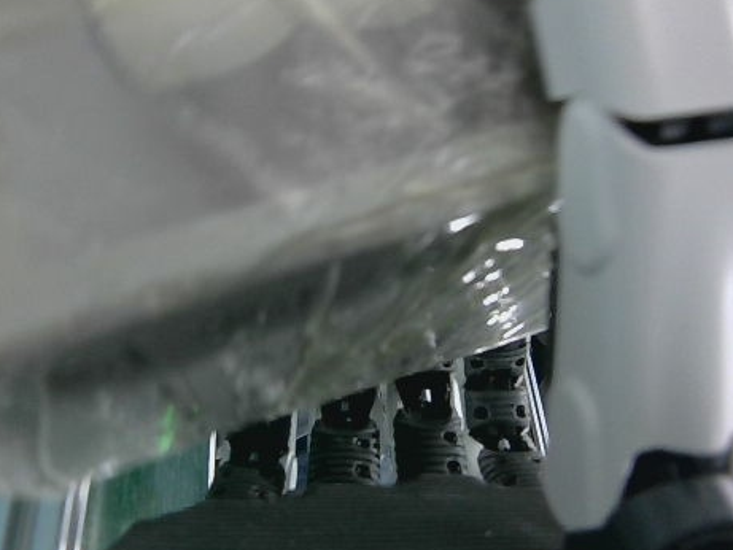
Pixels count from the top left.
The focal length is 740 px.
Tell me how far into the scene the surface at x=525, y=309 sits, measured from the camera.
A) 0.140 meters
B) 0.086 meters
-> A)
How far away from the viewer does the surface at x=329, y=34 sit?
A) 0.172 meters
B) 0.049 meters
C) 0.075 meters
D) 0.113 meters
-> D)
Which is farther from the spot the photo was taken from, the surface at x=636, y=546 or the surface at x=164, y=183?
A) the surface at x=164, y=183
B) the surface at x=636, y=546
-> A)
